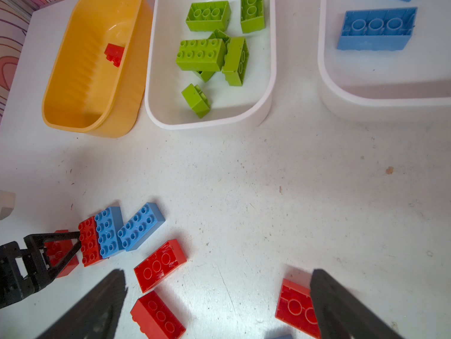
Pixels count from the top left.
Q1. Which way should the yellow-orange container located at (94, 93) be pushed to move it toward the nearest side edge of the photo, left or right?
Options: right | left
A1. left

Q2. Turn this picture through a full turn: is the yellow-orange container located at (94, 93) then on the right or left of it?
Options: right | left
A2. left

